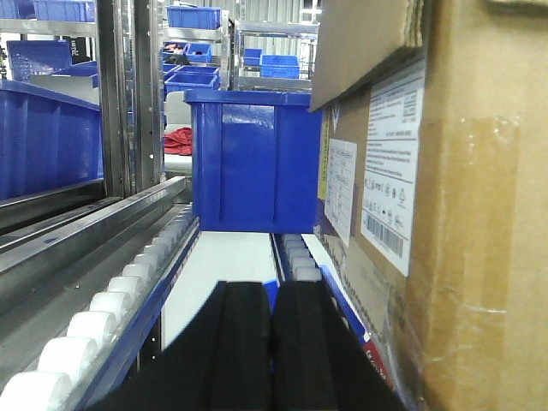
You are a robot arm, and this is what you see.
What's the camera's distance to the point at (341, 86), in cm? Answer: 23 cm
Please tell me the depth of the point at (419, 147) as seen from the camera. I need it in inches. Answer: 6 in
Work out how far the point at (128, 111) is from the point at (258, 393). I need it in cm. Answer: 86 cm
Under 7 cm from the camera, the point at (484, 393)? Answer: no
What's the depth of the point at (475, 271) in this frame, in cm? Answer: 12 cm
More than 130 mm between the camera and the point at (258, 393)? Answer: no
